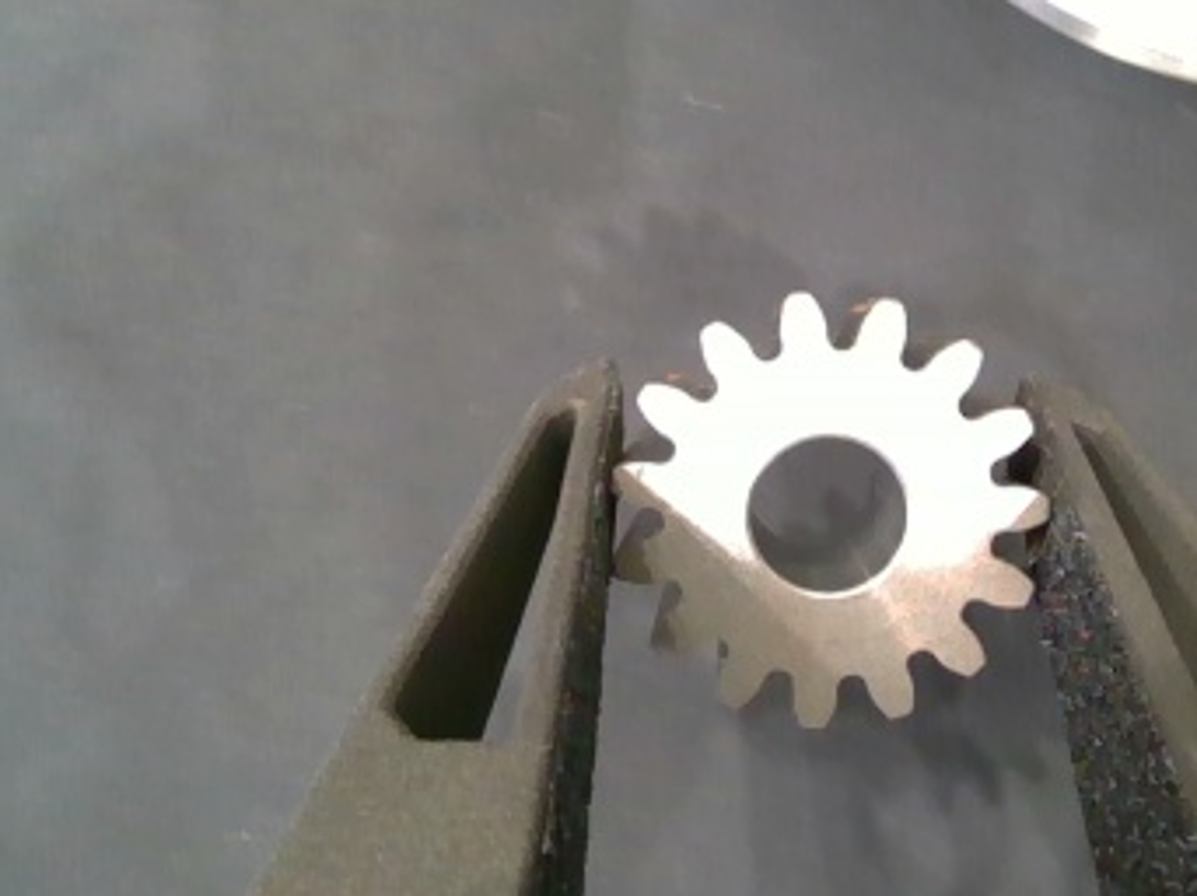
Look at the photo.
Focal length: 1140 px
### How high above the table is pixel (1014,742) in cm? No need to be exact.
0

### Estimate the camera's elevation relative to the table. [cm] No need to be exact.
18

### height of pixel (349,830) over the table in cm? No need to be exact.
11

